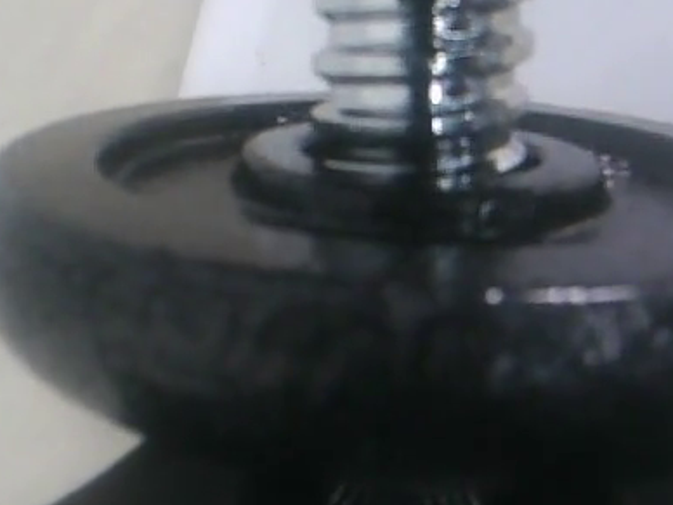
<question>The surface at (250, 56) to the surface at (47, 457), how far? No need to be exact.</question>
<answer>roughly 14 cm</answer>
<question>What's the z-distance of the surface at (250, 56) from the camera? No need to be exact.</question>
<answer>roughly 29 cm</answer>
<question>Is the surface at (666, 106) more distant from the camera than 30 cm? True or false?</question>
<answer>false</answer>
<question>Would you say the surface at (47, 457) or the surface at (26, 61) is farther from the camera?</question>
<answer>the surface at (26, 61)</answer>
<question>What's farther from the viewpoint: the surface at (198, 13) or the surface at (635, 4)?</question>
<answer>the surface at (198, 13)</answer>
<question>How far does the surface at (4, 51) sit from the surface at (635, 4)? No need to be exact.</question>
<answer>roughly 24 cm</answer>
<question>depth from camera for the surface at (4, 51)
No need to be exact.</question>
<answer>roughly 34 cm</answer>
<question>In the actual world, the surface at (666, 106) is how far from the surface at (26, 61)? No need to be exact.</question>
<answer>roughly 24 cm</answer>
